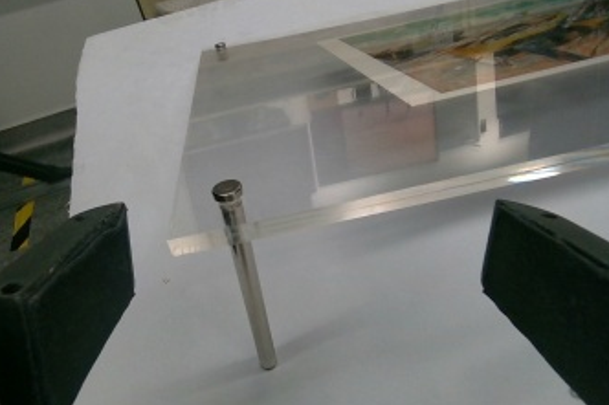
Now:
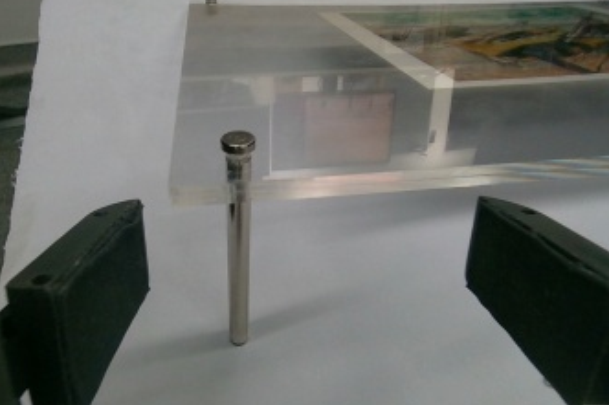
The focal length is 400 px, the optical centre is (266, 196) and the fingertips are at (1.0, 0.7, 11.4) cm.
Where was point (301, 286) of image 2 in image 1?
[325, 307]
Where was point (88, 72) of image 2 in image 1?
[120, 134]
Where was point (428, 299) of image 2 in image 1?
[457, 307]
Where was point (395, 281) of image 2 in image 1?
[422, 291]
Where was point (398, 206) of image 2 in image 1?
[436, 211]
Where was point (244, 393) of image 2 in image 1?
out of view
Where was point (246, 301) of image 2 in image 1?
[267, 328]
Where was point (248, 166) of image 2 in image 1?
[240, 210]
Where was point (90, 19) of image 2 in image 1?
[118, 85]
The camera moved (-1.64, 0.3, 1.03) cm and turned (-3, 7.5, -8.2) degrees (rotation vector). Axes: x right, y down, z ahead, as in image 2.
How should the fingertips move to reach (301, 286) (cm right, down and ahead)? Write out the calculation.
Match in image 1: (325, 307)
Lens distortion: small
Corrected for the turn = (325, 307) rotated by (3, -7.5, 8.2) degrees = (257, 287)
Parallax in x = 257 - 301 = -44 px
Pixels from centre = 257 - 266 = -9 px
Depth = (focal length * move right - pixels from centre * move ahead) / parallax = (400 * (-1.64) - (-9) * 1.03) / (-44) = (-656 - (-9.27)) / (-44) = -646.73 / (-44) = 14.7 cm
Right of the camera = (x - centre x) * depth / focal length = (301 - 266) * 14.7 / 400 = 1.3 cm
Down from the camera = (y - centre y) * depth / focal length = (286 - 196) * 14.7 / 400 = 3.3 cm
Offset = (right, down, depth) - fingertips = (1.3, 3.3, 14.7) - (1.0, 0.7, 11.4) = (0.3, 2.6, 3.3) cm
Would closing now pinch that exact spot? no
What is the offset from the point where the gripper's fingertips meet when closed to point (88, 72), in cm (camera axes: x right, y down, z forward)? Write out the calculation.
Match in image 1: (120, 134)
Lens distortion: small
Corrected for the turn = (120, 134) rotated by (3, -7.5, 8.2) degrees = (68, 83)
Parallax in x = 68 - 88 = -20 px
Pixels from centre = 68 - 266 = -198 px
Depth = (focal length * move right - pixels from centre * move ahead) / parallax = (400 * (-1.64) - (-198) * 1.03) / (-20) = (-656 - (-203.94)) / (-20) = -452.06 / (-20) = 22.6 cm
Right of the camera = (x - centre x) * depth / focal length = (88 - 266) * 22.6 / 400 = -10.1 cm
Down from the camera = (y - centre y) * depth / focal length = (72 - 196) * 22.6 / 400 = -7.0 cm
Offset = (right, down, depth) - fingertips = (-10.1, -7.0, 22.6) - (1.0, 0.7, 11.4) = (-11.1, -7.7, 11.2) cm
Would closing now pinch that exact spot? no
